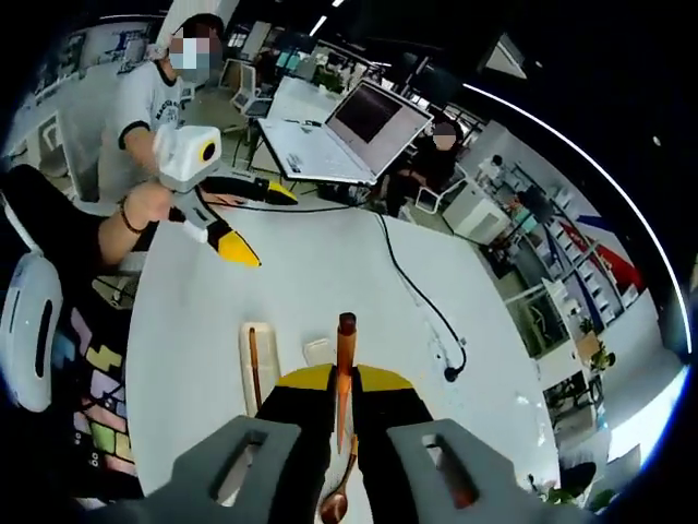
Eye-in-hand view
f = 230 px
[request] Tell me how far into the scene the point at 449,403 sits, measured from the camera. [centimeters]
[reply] around 38.1 centimeters
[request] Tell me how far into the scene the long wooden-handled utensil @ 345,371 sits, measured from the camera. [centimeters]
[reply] around 11.4 centimeters
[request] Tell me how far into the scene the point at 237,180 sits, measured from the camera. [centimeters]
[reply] around 26.7 centimeters
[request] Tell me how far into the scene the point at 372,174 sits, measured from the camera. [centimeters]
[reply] around 57.6 centimeters
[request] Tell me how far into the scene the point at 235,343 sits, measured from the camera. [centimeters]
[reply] around 29.4 centimeters
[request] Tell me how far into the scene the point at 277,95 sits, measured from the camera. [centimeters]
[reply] around 151.6 centimeters
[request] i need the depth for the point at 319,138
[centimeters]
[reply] around 63.6 centimeters
